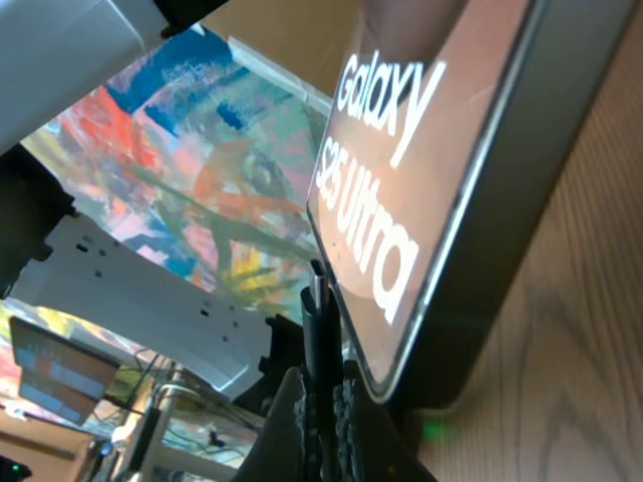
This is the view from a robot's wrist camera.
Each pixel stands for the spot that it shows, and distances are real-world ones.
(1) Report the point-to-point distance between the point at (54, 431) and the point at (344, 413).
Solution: 3348 mm
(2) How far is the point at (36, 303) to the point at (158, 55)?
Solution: 646 mm
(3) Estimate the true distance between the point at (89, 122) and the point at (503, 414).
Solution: 978 mm
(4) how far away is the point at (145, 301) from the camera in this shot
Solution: 333 mm
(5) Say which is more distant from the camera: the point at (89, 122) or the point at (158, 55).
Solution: the point at (89, 122)
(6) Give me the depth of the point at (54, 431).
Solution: 2703 mm
